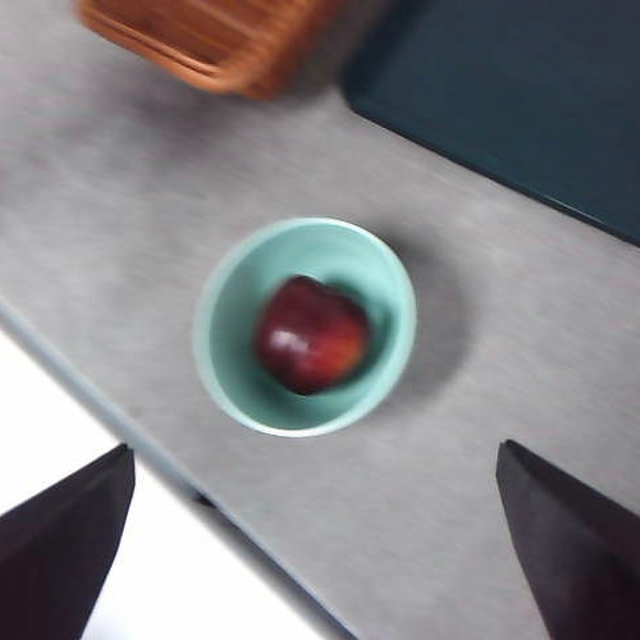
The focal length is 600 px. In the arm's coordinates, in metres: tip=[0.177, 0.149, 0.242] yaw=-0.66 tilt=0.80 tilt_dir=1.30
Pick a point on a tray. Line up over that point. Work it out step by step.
Tray: pixel (572, 120)
Where the gripper would land: (468, 514)
Gap right in the picture ≈ 0.078 m
Gap up in the picture ≈ 0.216 m
Picture right, in the arm's axes = (cos(yaw), sin(yaw)) = (cos(-0.66), sin(-0.66)) = (0.790, -0.613)
Picture up, in the arm's axes = (-sin(yaw), cos(yaw)) = (0.613, 0.790)
Move = gap right * picture right + gap up * picture up = 0.078 * (0.790, -0.613) + 0.216 * (0.613, 0.790) = (0.194, 0.123) m
Target = tip + move = (0.177, 0.149) + (0.194, 0.123) = (0.371, 0.272) m
Length of the move = sqrt(0.194^2 + 0.123^2) = 0.230 m
Lined up already (within 0.02 m)? 0.230 >= 0.02, so no
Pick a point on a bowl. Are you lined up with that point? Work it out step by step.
Bowl: pixel (228, 362)
Where the gripper would land: (468, 514)
Gap right in the picture ≈ -0.116 m
Gap up in the picture ≈ 0.078 m
Picture right, in the arm's axes = (cos(yaw), sin(yaw)) = (cos(-0.66), sin(-0.66)) = (0.790, -0.613)
Picture up, in the arm's axes = (-sin(yaw), cos(yaw)) = (0.613, 0.790)
Move = gap right * picture right + gap up * picture up = -0.116 * (0.790, -0.613) + 0.078 * (0.613, 0.790) = (-0.044, 0.133) m
Target = tip + move = (0.177, 0.149) + (-0.044, 0.133) = (0.133, 0.282) m
Length of the move = sqrt((-0.044)^2 + 0.133^2) = 0.140 m
Lined up (within 0.02 m)? 0.140 >= 0.02, so no
